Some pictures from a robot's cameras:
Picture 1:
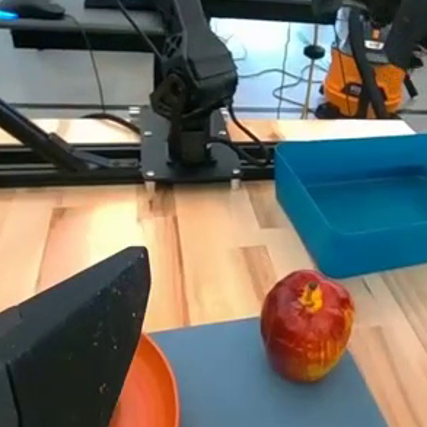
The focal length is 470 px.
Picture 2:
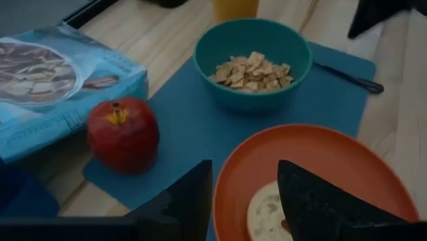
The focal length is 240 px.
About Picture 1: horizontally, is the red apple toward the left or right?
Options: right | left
right
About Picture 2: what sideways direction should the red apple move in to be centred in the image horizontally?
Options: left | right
right
